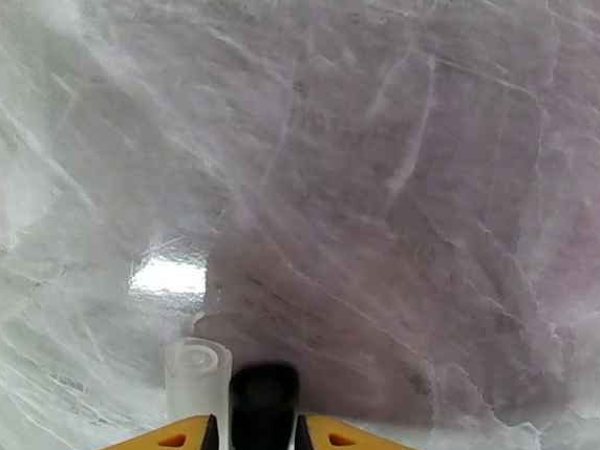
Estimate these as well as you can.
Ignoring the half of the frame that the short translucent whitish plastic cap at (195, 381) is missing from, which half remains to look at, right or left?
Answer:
left
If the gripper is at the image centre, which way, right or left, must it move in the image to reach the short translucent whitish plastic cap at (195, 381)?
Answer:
left
